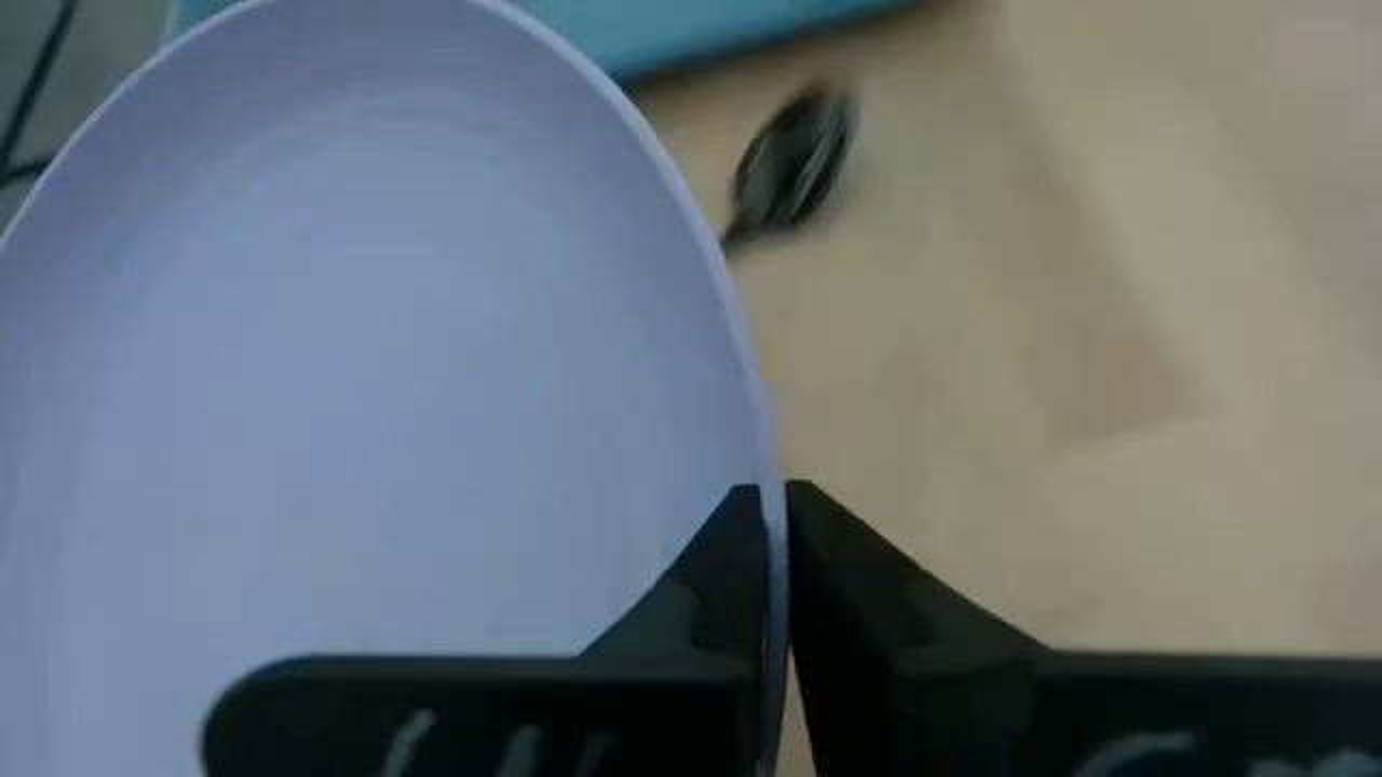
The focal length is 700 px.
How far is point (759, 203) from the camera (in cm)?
26.5
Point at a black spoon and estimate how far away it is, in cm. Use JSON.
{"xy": [793, 158], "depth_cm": 25.9}
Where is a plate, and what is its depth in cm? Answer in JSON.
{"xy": [385, 428], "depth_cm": 15.8}
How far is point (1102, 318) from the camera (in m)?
0.225
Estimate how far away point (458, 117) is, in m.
0.149
